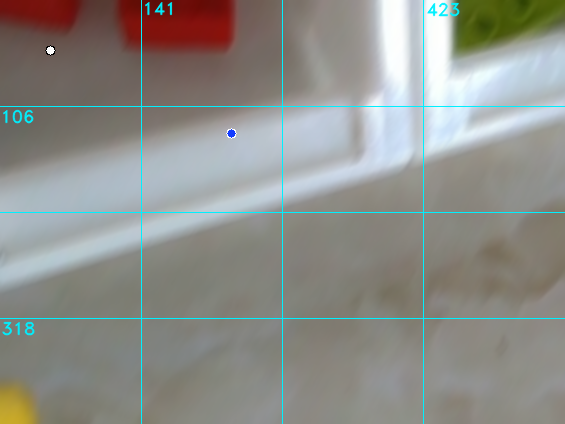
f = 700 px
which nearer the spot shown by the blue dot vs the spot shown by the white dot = spot shown by the blue dot
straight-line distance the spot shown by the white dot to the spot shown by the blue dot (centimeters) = 8
